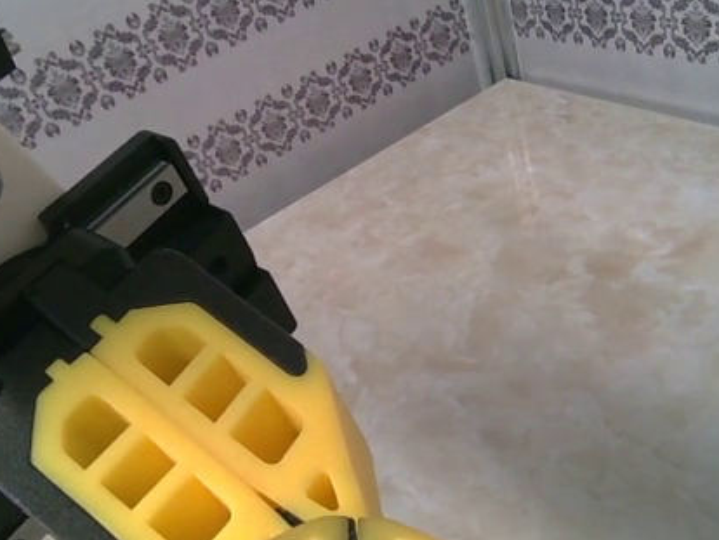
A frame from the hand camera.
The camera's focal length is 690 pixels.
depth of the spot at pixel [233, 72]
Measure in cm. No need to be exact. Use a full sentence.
The z-distance from the camera to the spot at pixel [233, 72] is 73 centimetres.
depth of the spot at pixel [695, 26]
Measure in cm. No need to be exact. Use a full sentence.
The z-distance from the camera to the spot at pixel [695, 26] is 63 centimetres.
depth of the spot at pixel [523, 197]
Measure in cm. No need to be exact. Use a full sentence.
The z-distance from the camera to the spot at pixel [523, 197] is 63 centimetres.
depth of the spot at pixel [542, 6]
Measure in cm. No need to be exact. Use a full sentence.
The z-distance from the camera to the spot at pixel [542, 6] is 78 centimetres.
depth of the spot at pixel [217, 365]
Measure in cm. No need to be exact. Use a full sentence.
The z-distance from the camera to the spot at pixel [217, 365] is 12 centimetres.
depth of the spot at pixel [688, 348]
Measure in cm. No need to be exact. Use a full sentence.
The z-distance from the camera to the spot at pixel [688, 348] is 43 centimetres.
